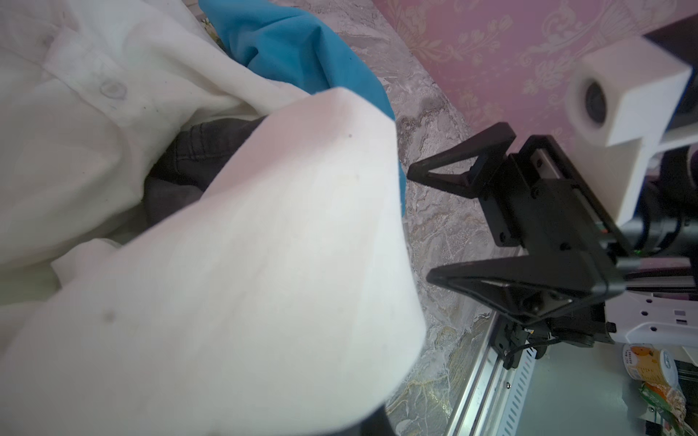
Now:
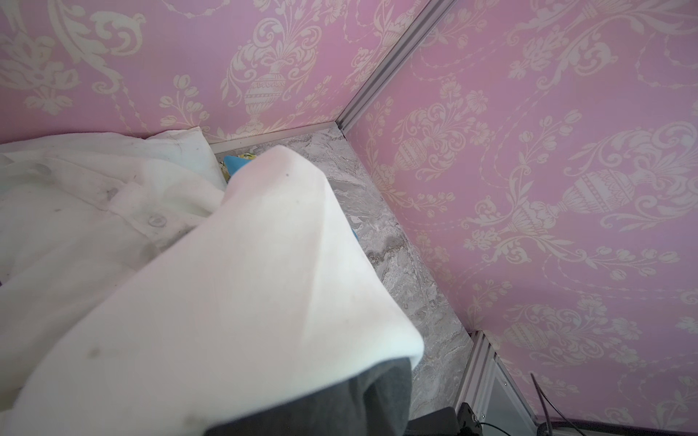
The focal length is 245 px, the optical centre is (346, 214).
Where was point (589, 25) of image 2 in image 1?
out of view
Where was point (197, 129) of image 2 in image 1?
out of view
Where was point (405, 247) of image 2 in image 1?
[445, 110]
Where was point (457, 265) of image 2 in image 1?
[512, 121]
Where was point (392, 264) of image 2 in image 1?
[431, 129]
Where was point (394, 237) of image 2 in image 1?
[432, 99]
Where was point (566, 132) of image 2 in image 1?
out of view
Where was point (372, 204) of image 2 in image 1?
[400, 61]
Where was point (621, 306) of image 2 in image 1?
out of view
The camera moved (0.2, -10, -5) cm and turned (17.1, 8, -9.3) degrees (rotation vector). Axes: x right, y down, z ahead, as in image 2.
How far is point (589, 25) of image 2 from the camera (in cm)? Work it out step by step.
In image 1: out of view, so can't triangulate
Estimated depth: about 41.4 cm
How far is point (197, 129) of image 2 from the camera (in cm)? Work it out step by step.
In image 1: out of view, so can't triangulate
Estimated depth: about 42.7 cm
